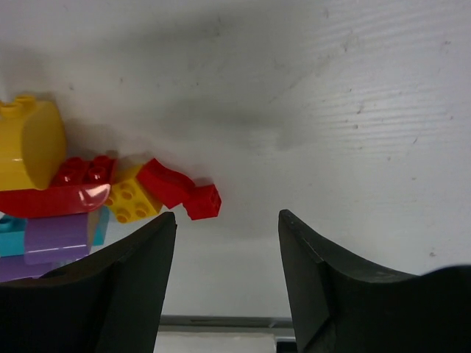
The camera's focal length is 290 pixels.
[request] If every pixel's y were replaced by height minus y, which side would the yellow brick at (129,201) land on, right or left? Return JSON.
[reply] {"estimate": "left"}
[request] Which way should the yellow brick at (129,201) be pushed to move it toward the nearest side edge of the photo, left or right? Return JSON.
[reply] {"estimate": "left"}
